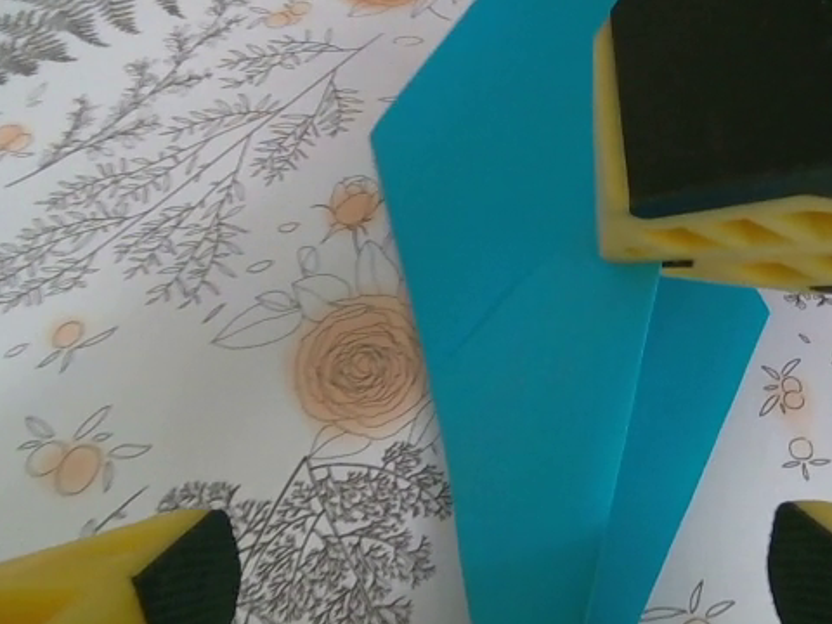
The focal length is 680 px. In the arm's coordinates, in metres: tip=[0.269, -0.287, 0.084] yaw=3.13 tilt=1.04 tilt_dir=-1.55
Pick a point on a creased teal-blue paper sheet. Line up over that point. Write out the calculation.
Creased teal-blue paper sheet: pixel (545, 479)
Going straight down, the gripper lands at: (515, 602)
Offset right in the image ≈ 0.007 m
Offset up in the image ≈ 0.022 m
Image right, in the arm's axes = (cos(yaw), sin(yaw)) = (cos(3.13), sin(3.13)) = (-1.000, 0.012)
Image up, in the arm's axes = (-sin(yaw), cos(yaw)) = (-0.012, -1.000)
Move = offset right · image right + offset up · image up = 0.007 · (-1.000, 0.012) + 0.022 · (-0.012, -1.000) = (-0.007, -0.022) m
New position = tip + move = (0.269, -0.287) + (-0.007, -0.022) = (0.262, -0.309) m
Length of the move = √((-0.007)² + (-0.022)²) = 0.023 m
Lined up before the move (within 0.02 m)? 0.023 ≥ 0.02, so no
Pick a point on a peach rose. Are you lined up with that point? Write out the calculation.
Peach rose: pixel (361, 382)
Going straight down, the gripper lands at: (515, 602)
Offset right in the image ≈ -0.041 m
Offset up in the image ≈ 0.056 m
Image right, in the arm's axes = (cos(yaw), sin(yaw)) = (cos(3.13), sin(3.13)) = (-1.000, 0.012)
Image up, in the arm's axes = (-sin(yaw), cos(yaw)) = (-0.012, -1.000)
Move = offset right · image right + offset up · image up = -0.041 · (-1.000, 0.012) + 0.056 · (-0.012, -1.000) = (0.040, -0.056) m
New position = tip + move = (0.269, -0.287) + (0.040, -0.056) = (0.309, -0.343) m
Length of the move = √(0.040² + (-0.056)²) = 0.069 m
Lined up (within 0.02 m)? 0.069 ≥ 0.02, so no
